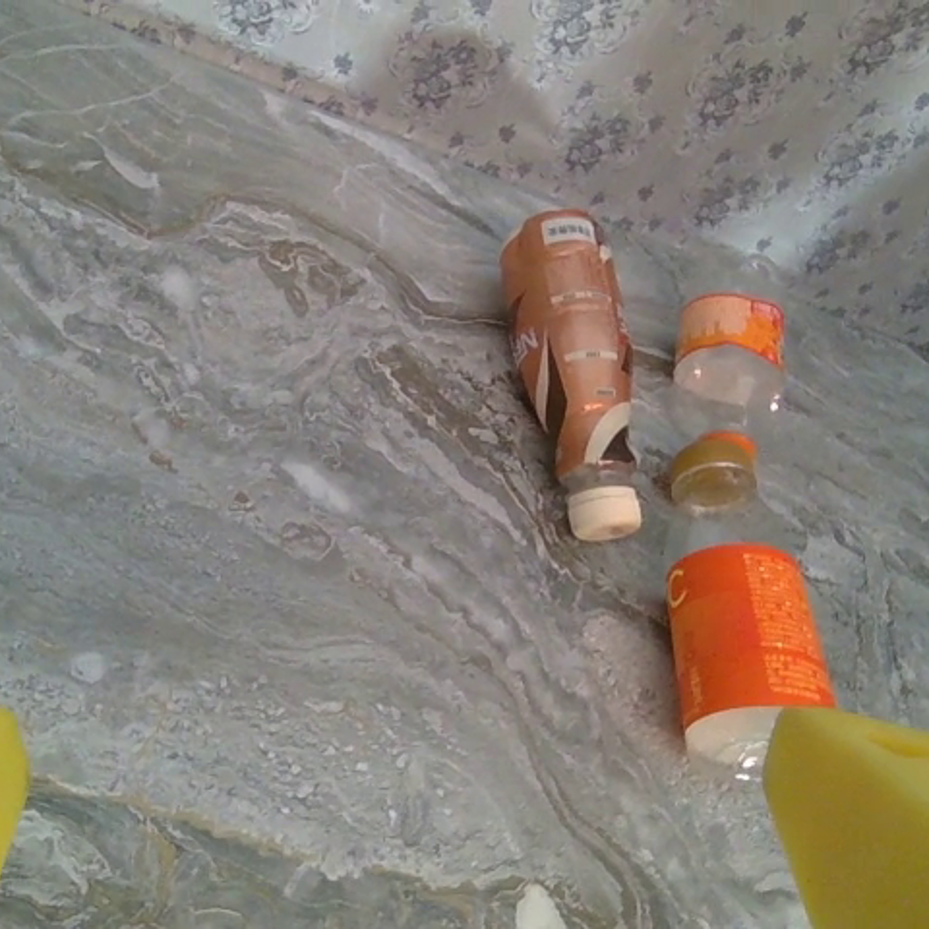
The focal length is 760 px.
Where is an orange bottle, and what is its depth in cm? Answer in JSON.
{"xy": [744, 629], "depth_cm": 30.6}
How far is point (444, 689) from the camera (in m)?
0.295
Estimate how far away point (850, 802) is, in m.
0.077
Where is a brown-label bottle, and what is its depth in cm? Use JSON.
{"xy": [568, 349], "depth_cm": 36.0}
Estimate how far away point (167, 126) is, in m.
0.385
